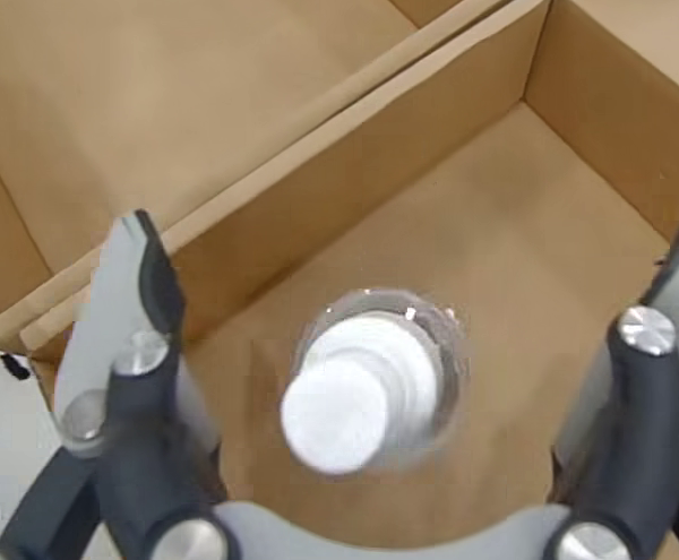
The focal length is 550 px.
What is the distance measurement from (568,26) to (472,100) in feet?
0.15

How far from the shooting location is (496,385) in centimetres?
20.9

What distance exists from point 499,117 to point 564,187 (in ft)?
0.14

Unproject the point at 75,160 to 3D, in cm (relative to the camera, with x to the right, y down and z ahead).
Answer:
(-12.2, -5.5, 25.9)

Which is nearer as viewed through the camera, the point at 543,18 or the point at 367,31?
the point at 543,18

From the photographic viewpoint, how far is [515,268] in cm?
21.8

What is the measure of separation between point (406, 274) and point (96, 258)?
0.366 feet

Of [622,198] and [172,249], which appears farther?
[622,198]

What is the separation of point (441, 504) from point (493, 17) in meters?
0.17

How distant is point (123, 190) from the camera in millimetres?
251

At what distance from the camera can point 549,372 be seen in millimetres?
207

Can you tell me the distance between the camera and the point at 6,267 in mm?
211

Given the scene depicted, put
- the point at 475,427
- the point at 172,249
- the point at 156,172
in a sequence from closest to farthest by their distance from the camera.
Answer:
the point at 172,249
the point at 475,427
the point at 156,172

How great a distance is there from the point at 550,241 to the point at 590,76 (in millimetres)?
69

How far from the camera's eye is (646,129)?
0.18 m

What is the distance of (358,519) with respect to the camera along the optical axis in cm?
20.5

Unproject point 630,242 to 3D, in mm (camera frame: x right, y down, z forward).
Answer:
(120, -14, 213)

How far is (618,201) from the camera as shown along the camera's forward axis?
0.22 m

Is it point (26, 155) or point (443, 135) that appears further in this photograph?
point (26, 155)

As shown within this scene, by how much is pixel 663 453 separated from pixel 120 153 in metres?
0.25

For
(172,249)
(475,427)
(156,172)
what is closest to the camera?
(172,249)

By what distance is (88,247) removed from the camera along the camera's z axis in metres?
0.25

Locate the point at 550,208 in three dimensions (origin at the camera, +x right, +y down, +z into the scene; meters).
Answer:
(0.088, -0.029, 0.222)
